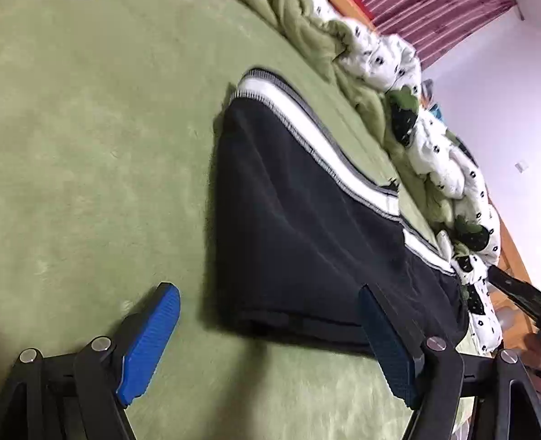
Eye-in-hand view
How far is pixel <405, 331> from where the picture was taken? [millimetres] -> 77
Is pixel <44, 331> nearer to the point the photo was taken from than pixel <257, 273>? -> yes
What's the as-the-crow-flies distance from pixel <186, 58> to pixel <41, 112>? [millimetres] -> 169
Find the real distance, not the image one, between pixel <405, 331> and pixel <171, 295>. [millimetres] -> 85
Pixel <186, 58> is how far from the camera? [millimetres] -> 228
